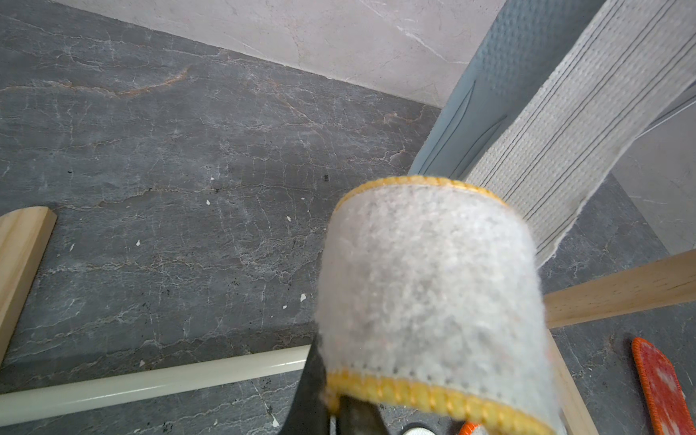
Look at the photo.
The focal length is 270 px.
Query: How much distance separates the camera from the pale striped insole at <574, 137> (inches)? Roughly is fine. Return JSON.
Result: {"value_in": 6}
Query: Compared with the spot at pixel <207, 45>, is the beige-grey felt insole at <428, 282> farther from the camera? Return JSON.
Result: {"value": false}
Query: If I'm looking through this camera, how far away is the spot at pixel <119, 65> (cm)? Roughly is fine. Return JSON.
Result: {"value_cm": 26}
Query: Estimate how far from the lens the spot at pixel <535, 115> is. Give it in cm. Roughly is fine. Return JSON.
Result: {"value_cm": 16}
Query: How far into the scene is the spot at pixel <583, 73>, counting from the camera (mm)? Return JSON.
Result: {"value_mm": 139}
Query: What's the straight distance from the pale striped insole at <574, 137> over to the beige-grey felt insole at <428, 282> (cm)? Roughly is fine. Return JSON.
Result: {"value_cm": 14}
